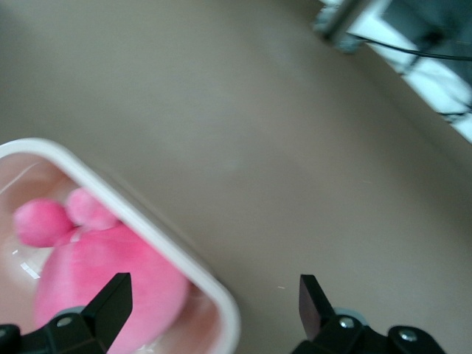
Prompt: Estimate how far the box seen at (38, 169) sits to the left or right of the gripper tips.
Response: 0.255 meters to the left.

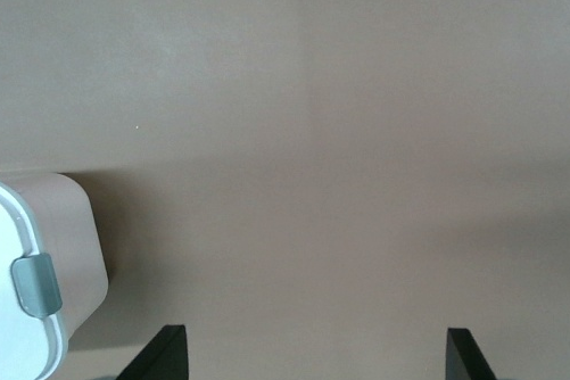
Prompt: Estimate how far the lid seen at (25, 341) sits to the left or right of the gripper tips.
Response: 0.322 meters to the left.

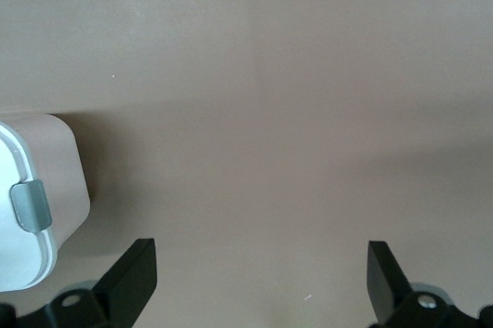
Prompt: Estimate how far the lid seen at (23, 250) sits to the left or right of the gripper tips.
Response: 0.320 meters to the left.

